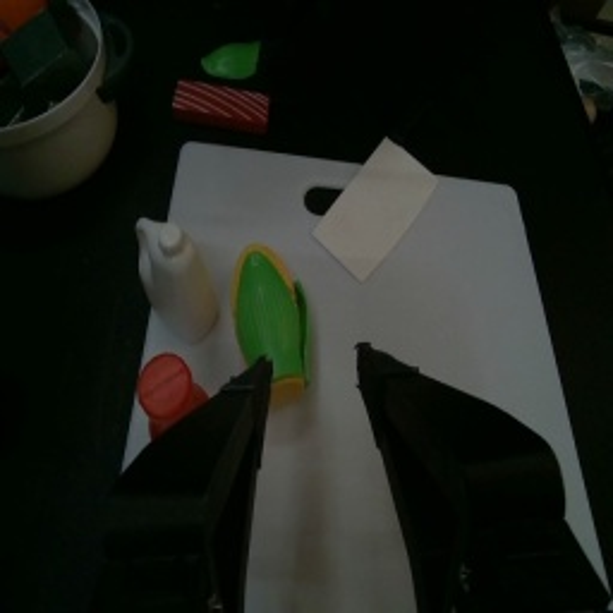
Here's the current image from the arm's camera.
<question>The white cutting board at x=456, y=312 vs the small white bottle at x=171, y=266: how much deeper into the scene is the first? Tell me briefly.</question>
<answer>by 6.8 cm</answer>
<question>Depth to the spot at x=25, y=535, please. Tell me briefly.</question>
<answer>The depth is 18.8 cm.</answer>
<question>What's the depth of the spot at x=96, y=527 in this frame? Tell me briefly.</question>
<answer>I'd say 19.2 cm.</answer>
